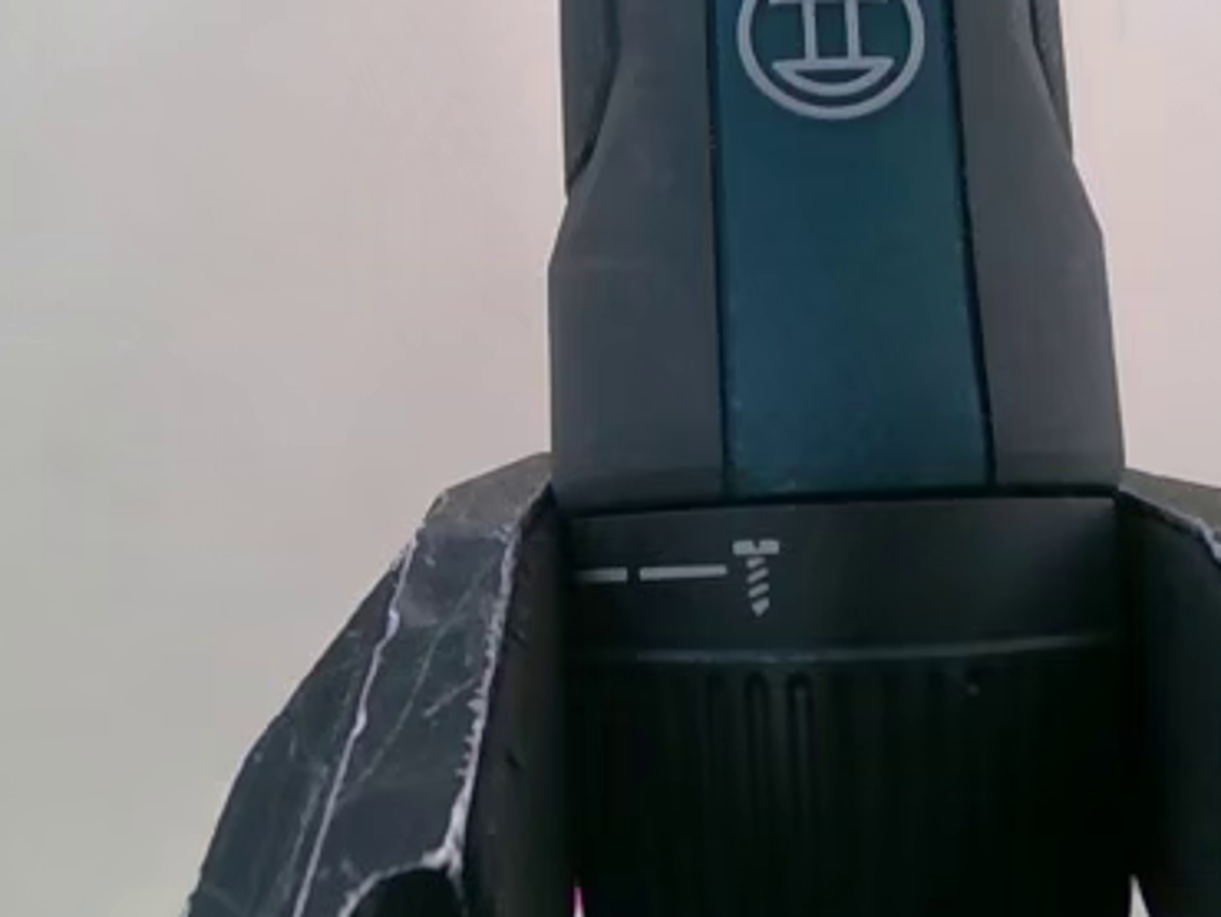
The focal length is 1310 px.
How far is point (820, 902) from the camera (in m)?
0.07
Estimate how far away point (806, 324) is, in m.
0.08
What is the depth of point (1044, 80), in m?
0.09
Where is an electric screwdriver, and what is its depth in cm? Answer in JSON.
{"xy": [843, 440], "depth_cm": 7.8}
